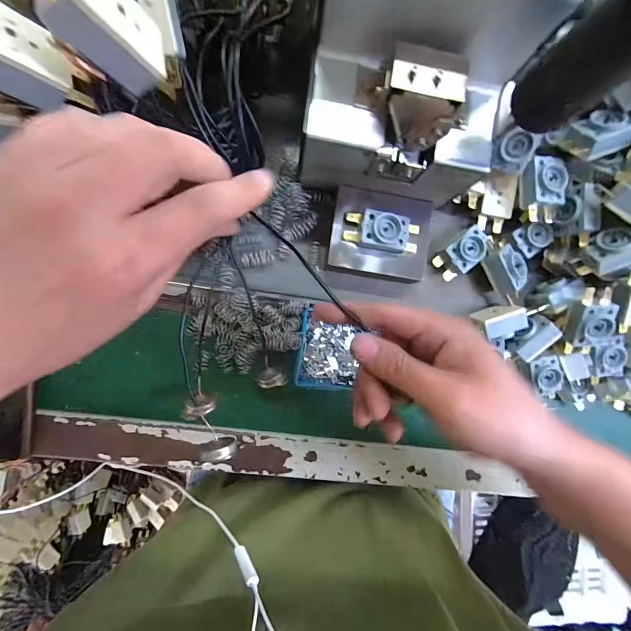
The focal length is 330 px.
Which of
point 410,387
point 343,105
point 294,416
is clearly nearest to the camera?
point 410,387

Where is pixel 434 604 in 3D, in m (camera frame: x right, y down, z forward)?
(0.086, 0.209, 0.237)

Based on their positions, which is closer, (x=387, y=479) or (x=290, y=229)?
(x=290, y=229)

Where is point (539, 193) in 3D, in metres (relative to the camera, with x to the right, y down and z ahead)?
(0.177, -0.097, 0.260)

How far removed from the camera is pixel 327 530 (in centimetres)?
29.3

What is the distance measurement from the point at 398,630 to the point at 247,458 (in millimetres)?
166

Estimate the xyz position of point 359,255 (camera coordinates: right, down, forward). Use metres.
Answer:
(0.036, -0.048, 0.264)

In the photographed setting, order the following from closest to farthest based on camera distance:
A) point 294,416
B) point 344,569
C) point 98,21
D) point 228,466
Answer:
point 98,21, point 344,569, point 228,466, point 294,416

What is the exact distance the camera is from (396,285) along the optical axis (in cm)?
29.1

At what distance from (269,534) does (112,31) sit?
333mm

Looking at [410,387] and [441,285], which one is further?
[441,285]

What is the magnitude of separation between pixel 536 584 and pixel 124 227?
69.2cm

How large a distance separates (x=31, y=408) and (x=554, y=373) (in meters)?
0.456

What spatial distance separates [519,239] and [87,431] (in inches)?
17.02

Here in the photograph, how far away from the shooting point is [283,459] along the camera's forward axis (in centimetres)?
31.1

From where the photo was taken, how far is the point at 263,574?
250 mm

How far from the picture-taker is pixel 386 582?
255 mm

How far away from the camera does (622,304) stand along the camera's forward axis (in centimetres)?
26.4

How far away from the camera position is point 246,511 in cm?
29.5

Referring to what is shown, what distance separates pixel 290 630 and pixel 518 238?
1.132 feet

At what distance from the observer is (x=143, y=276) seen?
4.90 inches

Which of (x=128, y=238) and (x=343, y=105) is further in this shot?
(x=343, y=105)

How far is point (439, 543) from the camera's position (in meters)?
0.316
